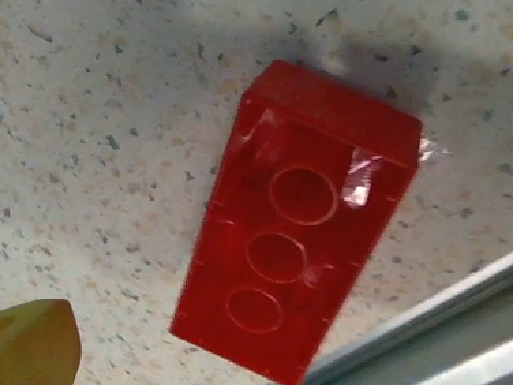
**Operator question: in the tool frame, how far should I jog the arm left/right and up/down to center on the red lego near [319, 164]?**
Right 0.2 centimetres, up 2.7 centimetres

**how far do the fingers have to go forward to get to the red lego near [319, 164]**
1.1 centimetres

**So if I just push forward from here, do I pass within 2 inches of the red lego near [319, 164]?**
Yes

